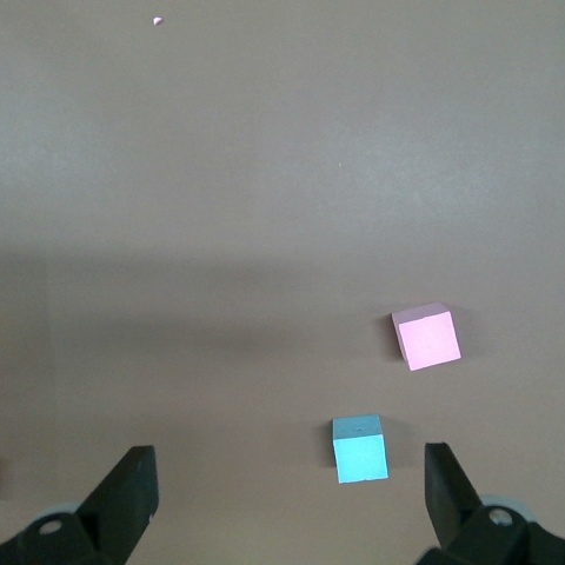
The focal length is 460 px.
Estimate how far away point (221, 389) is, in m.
0.603
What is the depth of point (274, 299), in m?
0.584
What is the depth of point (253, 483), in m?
0.624
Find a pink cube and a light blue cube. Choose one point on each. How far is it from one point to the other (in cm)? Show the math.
Pink cube: pixel (425, 328), depth ≈ 53.1 cm
Light blue cube: pixel (357, 434), depth ≈ 56.5 cm
Difference in the image plane ≈ 15.5 cm
Depth difference = 56.5 − 53.1 = 3.4 cm
Straight-line distance = √(difference in the image plane² + depth difference²) = √(15.5² + 3.4²) = 15.9 cm
